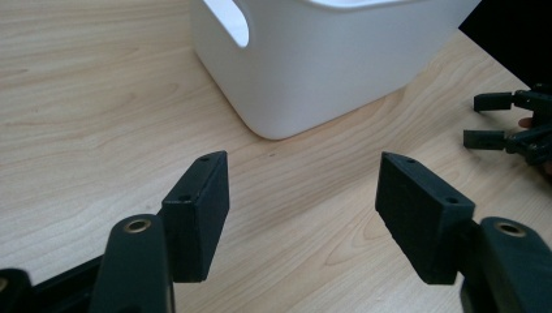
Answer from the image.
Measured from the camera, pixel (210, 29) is 24.5 cm away.
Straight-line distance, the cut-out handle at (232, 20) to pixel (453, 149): 29.3 cm.
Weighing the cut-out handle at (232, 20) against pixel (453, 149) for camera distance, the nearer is the cut-out handle at (232, 20).
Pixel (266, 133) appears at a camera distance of 26.1 cm.
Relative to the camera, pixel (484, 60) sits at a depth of 47.2 cm.
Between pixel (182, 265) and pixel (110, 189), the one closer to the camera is pixel (182, 265).
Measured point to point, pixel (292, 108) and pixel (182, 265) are 17.3 cm apart.
